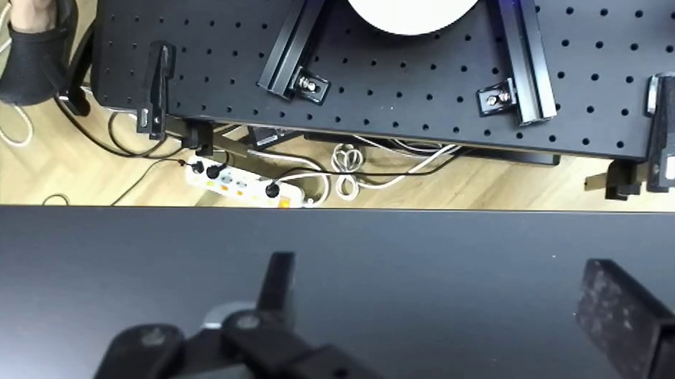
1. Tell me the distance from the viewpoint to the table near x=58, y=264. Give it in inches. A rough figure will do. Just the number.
25
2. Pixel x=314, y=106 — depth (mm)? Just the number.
571
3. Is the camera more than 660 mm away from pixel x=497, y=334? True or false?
False.
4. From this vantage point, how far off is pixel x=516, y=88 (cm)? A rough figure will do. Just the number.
50
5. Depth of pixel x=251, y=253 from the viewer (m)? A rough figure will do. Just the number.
0.57
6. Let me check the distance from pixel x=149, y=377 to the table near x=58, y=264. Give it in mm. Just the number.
613
